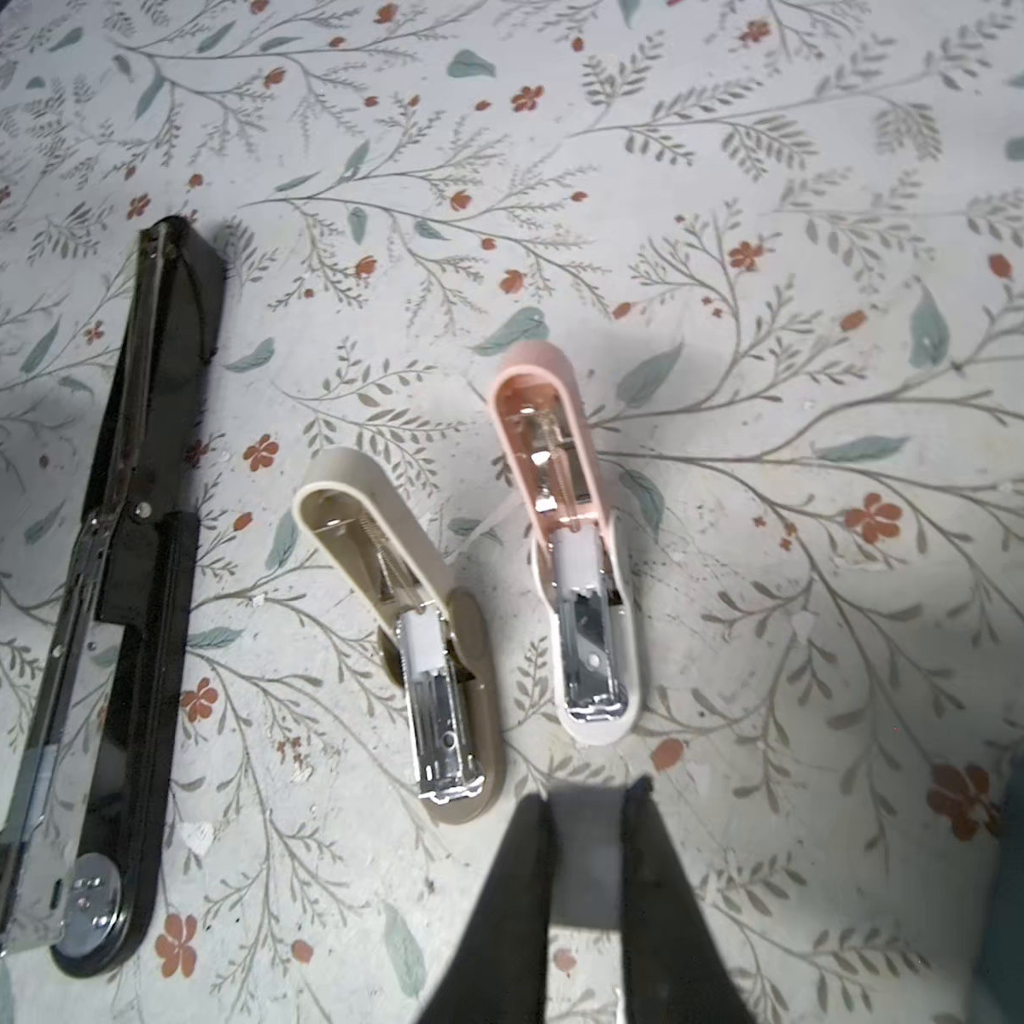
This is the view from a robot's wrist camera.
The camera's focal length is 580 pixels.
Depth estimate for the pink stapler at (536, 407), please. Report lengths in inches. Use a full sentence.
Along the camera's viewing axis, the pink stapler at (536, 407) is 6.1 inches out.
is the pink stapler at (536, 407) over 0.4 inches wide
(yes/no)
Yes
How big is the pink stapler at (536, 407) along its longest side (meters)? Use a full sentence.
Taking its longest dimension, the pink stapler at (536, 407) measures about 0.111 meters.
